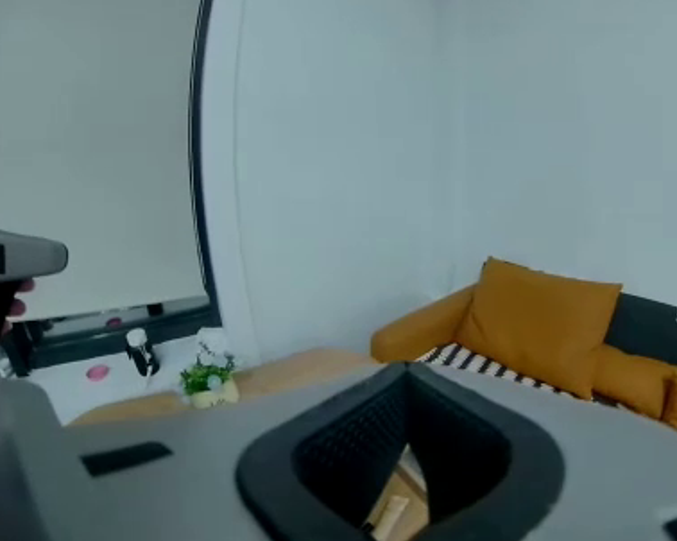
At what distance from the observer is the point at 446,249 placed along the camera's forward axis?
1276 mm

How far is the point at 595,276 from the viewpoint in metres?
0.71

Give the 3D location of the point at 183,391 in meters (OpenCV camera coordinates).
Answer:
(-0.382, 0.295, 0.632)

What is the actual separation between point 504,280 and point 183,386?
3.554 ft

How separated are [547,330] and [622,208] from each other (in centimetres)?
50.9

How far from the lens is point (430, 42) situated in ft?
3.08

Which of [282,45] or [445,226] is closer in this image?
[282,45]

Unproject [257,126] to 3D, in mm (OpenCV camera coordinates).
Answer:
(-277, -445, 797)

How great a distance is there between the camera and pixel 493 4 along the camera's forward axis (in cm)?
71.1

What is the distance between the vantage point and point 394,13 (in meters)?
0.83

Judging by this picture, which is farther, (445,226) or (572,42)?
(445,226)

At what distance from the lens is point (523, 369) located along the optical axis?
2.528 feet

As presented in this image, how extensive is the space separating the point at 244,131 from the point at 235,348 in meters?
0.73

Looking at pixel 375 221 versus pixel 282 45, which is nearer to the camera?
pixel 282 45

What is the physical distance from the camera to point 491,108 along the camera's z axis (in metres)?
0.90

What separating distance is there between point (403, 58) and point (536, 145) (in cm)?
68.2

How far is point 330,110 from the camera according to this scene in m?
0.88

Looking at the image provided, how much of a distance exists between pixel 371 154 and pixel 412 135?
0.24m

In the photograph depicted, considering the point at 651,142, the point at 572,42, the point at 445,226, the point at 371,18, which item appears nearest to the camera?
the point at 651,142

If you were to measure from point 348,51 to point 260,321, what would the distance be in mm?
1048

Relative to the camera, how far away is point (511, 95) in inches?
31.80

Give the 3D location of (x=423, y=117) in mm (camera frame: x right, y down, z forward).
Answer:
(361, -691, 1050)

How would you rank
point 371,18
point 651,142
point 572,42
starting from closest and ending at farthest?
point 651,142, point 572,42, point 371,18
